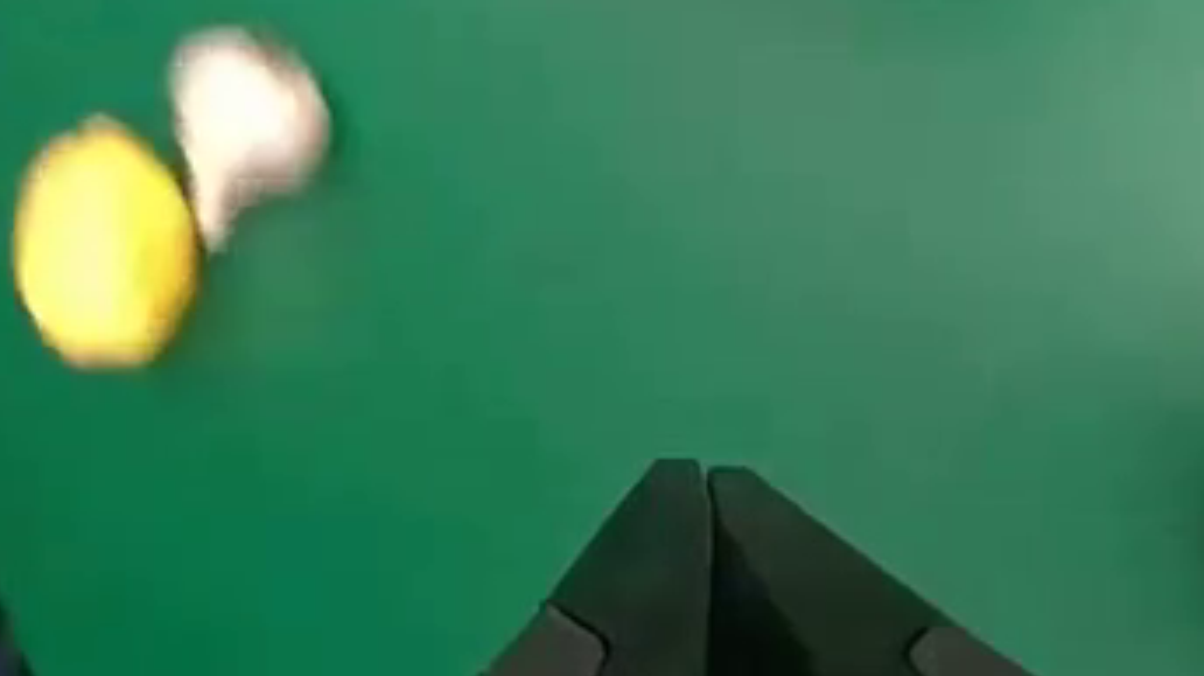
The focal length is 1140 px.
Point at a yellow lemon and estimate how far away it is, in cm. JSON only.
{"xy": [99, 232], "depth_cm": 34.0}
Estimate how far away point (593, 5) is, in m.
0.31
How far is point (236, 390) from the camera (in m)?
0.36
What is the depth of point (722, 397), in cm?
29.3
